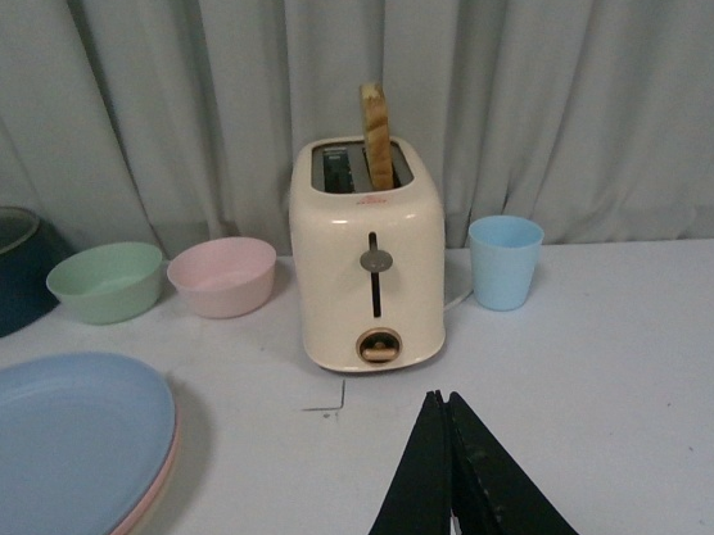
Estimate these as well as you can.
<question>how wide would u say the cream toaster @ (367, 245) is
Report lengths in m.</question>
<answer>0.124 m</answer>
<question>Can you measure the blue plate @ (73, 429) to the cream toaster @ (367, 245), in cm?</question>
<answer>28.8 cm</answer>
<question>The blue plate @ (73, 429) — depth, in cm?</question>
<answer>42.0 cm</answer>
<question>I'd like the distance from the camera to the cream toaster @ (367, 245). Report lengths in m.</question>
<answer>0.396 m</answer>
